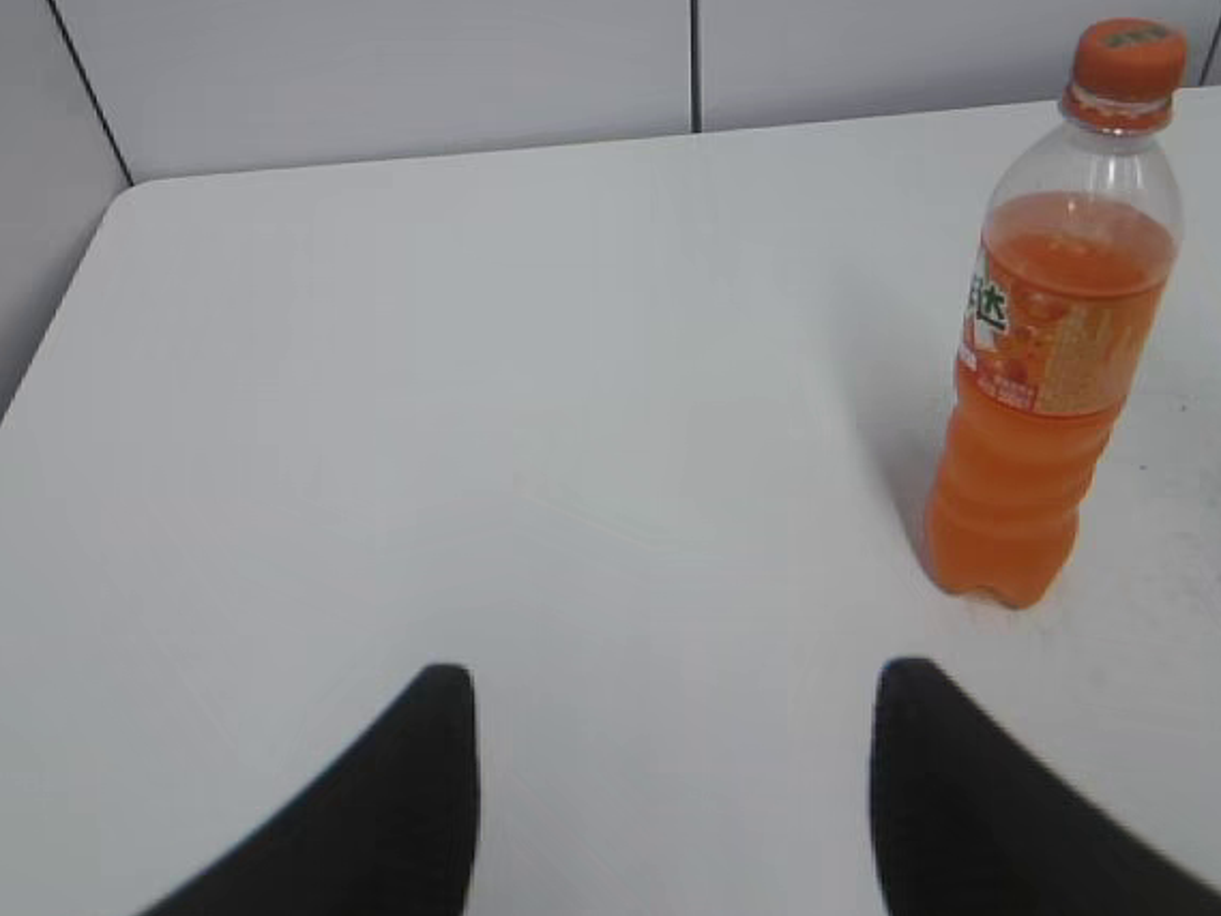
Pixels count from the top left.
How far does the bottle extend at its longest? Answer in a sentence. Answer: Lengthwise, the bottle comes in at around 0.221 m.
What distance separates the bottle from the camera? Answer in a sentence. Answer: The estimated depth of the bottle from the camera is 0.348 m.
